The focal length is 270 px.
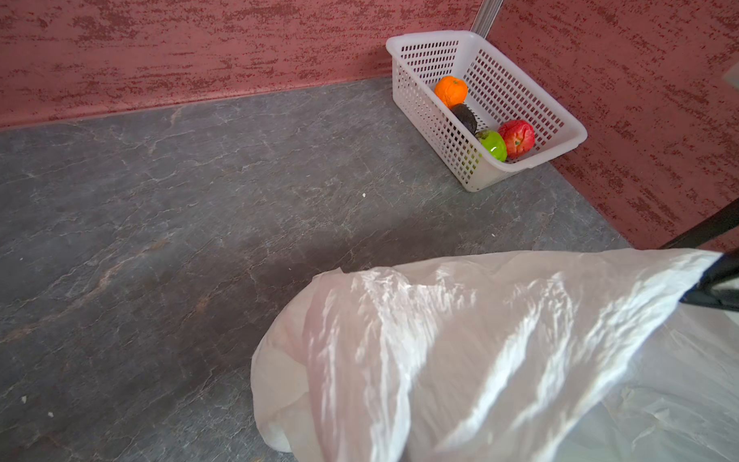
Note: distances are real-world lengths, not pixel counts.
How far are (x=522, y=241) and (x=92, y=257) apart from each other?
626 millimetres

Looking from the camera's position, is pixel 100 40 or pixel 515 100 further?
pixel 515 100

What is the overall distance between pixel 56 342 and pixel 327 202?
33.8cm

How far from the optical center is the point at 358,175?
0.48m

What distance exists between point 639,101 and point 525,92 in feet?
0.65

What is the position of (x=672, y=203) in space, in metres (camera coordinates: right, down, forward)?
(0.577, -0.049, 0.520)

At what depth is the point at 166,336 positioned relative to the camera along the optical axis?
0.30m

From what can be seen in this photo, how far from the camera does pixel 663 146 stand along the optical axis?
509 millimetres

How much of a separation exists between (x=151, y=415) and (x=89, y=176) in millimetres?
319

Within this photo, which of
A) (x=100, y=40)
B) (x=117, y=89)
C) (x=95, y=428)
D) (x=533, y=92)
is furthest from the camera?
(x=533, y=92)

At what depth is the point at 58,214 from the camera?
34.6 centimetres

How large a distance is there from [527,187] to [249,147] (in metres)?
0.54

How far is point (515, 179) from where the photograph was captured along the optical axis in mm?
568

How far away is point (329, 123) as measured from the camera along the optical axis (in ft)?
1.76

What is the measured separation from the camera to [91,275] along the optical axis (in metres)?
0.32

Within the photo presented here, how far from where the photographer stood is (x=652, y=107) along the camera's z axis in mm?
507

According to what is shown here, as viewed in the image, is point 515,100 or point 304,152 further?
point 515,100

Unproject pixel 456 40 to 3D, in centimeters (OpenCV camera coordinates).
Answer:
(19.6, -40.1, 61.8)

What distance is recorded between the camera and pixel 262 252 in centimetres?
37.5

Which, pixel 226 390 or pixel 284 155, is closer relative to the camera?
pixel 226 390

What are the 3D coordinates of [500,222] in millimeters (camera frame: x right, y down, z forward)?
(236, -14, 496)

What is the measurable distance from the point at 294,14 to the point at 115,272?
18.41 inches

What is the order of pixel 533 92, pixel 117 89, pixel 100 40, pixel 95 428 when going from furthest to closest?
1. pixel 533 92
2. pixel 117 89
3. pixel 100 40
4. pixel 95 428
